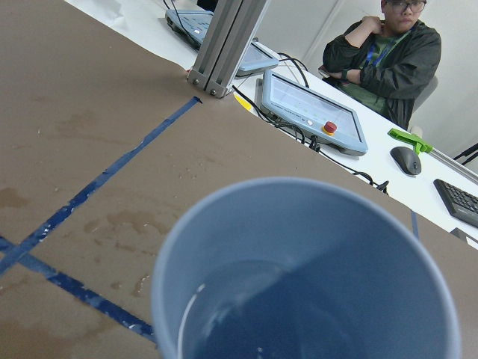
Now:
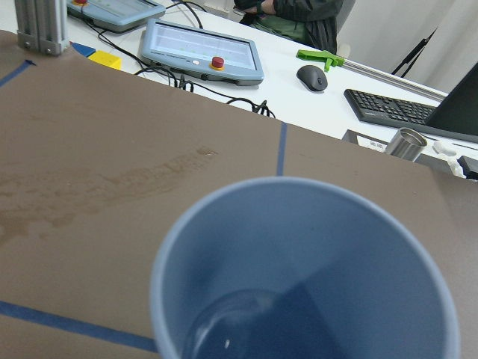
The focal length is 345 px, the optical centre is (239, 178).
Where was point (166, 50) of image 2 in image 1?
[283, 104]
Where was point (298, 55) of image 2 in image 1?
[390, 133]
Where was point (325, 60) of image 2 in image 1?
[414, 144]
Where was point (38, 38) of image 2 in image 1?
[209, 78]
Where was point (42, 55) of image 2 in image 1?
[207, 95]
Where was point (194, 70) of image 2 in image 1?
[308, 130]
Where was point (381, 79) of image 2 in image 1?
[463, 174]
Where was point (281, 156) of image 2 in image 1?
hidden
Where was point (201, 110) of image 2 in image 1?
[340, 181]
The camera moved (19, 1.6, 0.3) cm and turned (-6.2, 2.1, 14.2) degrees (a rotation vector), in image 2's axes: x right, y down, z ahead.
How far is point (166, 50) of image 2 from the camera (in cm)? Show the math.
Same point in image 1: (283, 104)
Lens distortion: small
Corrected for the turn = (283, 104) rotated by (6.2, -2.1, -14.2) degrees = (247, 57)
Shift in x = 247 - 166 = 81 px
Pixels from centre = 247 - 239 = 8 px
Depth = (focal length × move right - pixels from centre × move ahead) / shift = (345 × 19 - 8 × 0.3) / 81 = (6555 - 2.4) / 81 = 6552.6 / 81 = 80.9 cm
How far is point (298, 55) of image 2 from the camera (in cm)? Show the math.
Same point in image 1: (390, 133)
Lens distortion: small
Corrected for the turn = (390, 133) rotated by (6.2, -2.1, -14.2) degrees = (359, 61)
Shift in x = 359 - 298 = 61 px
Pixels from centre = 359 - 239 = 120 px
Depth = (focal length × move right - pixels from centre × move ahead) / shift = (345 × 19 - 120 × 0.3) / 61 = (6555 - 36) / 61 = 6519 / 61 = 106.9 cm
